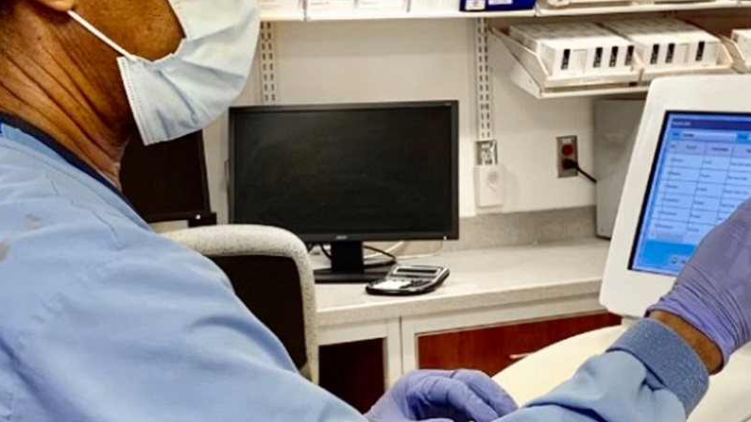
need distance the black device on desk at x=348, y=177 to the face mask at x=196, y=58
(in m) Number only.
1.57
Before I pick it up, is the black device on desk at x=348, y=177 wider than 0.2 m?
Yes
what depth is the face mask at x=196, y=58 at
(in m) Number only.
1.55
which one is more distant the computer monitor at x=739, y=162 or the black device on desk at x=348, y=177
black device on desk
